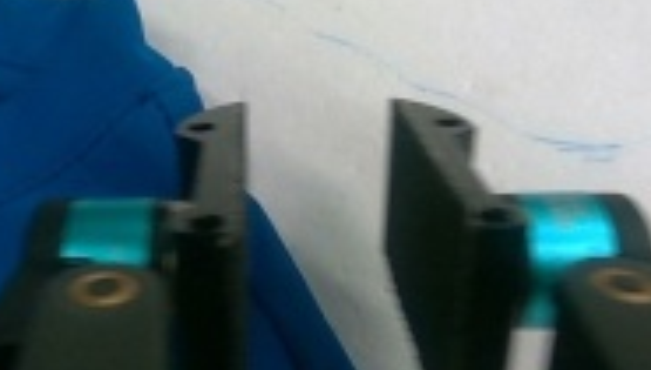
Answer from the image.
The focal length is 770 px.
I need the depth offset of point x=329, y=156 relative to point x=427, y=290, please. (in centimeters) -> 3.8
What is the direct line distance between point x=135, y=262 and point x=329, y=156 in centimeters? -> 5.4
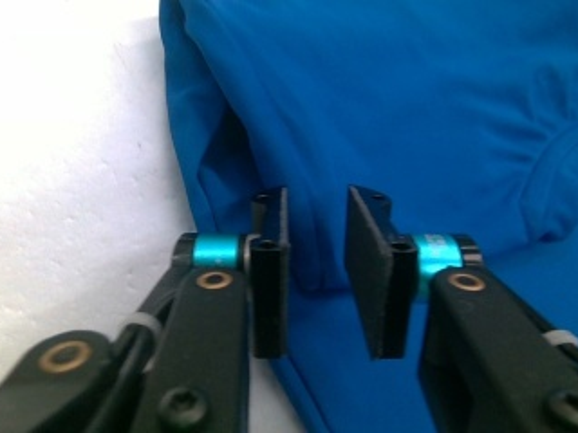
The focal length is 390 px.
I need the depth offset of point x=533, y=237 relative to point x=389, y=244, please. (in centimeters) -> 7.4
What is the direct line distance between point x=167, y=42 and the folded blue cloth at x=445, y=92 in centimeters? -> 11.0
